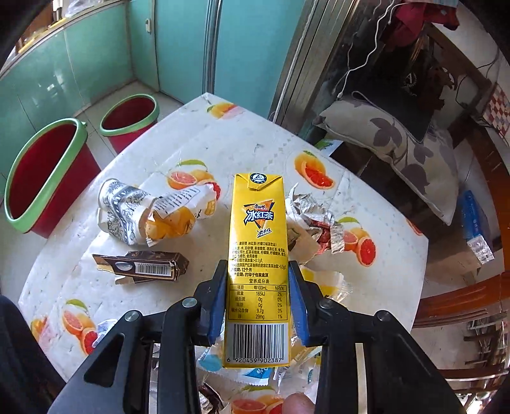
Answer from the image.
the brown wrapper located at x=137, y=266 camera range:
150 mm.
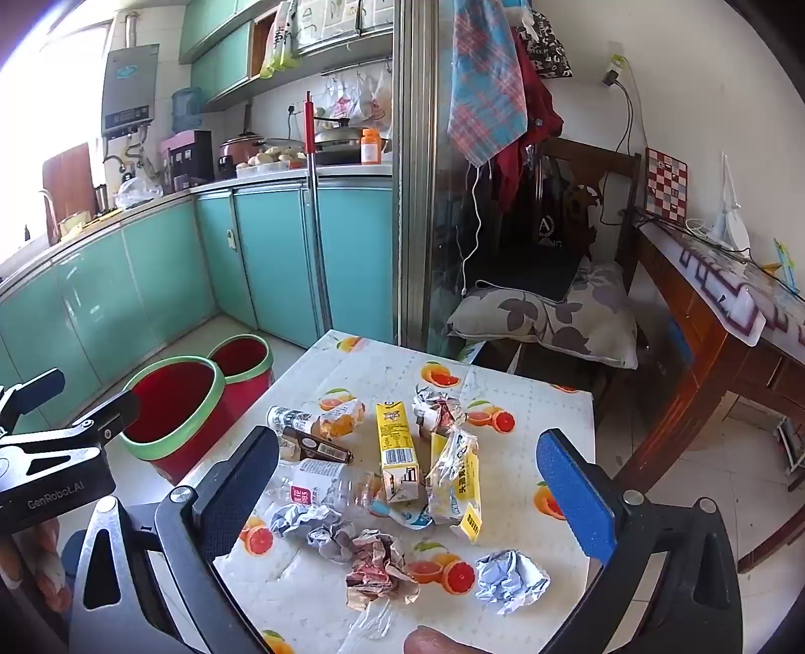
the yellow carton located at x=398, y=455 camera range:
311 mm.
